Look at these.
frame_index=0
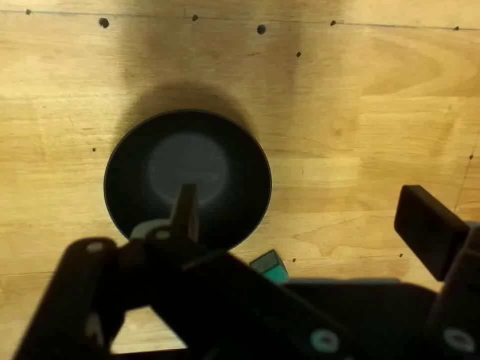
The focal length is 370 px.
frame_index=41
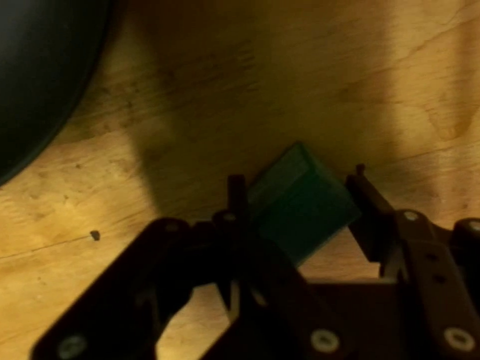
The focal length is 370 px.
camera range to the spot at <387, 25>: 6.1 inches.
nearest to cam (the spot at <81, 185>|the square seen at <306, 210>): The square seen at <306, 210>.
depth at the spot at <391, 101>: 6.6 inches.
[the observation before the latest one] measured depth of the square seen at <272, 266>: 20.1 inches.
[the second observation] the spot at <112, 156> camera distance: 6.8 inches.
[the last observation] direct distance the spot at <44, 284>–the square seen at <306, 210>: 6.0 inches.
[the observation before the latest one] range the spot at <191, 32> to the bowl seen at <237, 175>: 6.6 inches.
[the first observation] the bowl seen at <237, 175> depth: 17.6 inches.
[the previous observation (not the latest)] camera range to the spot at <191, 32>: 15.3 inches.
